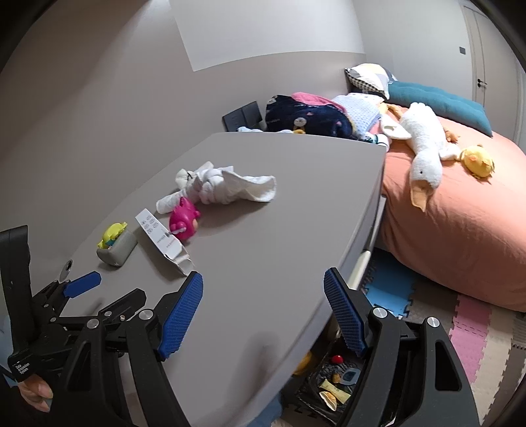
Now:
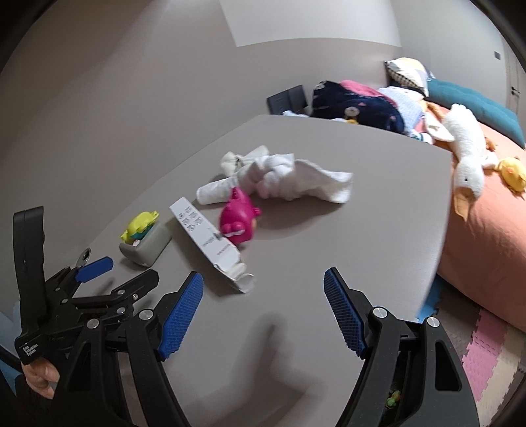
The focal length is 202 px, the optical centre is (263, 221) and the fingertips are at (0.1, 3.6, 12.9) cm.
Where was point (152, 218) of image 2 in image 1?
[122, 227]
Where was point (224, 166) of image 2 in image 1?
[178, 181]
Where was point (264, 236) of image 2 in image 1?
[205, 233]
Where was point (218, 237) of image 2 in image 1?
[167, 235]
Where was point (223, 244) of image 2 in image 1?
[170, 239]
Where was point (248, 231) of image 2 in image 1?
[189, 229]
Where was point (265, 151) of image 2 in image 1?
[211, 166]
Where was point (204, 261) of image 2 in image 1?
[158, 254]
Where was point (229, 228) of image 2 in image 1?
[175, 227]
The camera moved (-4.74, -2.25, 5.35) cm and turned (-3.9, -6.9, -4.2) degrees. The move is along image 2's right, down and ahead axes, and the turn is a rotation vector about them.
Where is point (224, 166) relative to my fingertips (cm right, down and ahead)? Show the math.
Match in image 1: (178, 181)
Lens distortion: too large to triangulate
Estimated depth ≈ 29.6 cm
Right of the camera ≈ -6.1 cm
Down from the camera ≈ -8.4 cm
From the fingertips = (right, down, depth) − fingertips = (-6.1, -8.4, 29.6) − (0.1, 3.6, 12.9) = (-6.2, -12.0, 16.7) cm
Would the fingertips close on that exact spot? no
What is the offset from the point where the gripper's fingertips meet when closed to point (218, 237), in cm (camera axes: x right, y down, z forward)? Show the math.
Match in image 1: (167, 235)
Lens distortion: too large to triangulate
Estimated depth ≈ 19.3 cm
Right of the camera ≈ -4.5 cm
Down from the camera ≈ 1.6 cm
From the fingertips = (right, down, depth) − fingertips = (-4.5, 1.6, 19.3) − (0.1, 3.6, 12.9) = (-4.6, -2.0, 6.4) cm
Would the fingertips close on that exact spot? no
